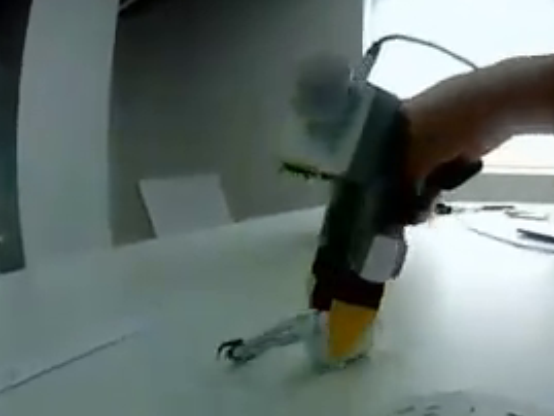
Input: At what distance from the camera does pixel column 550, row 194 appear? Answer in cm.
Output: 193.2 cm.
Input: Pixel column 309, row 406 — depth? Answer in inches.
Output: 9.9 in.
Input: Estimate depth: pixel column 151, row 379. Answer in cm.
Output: 31.2 cm.
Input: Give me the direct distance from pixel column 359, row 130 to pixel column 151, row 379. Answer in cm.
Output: 23.8 cm.
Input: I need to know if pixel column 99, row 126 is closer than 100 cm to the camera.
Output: Nope.
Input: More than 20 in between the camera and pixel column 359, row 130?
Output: Nope.
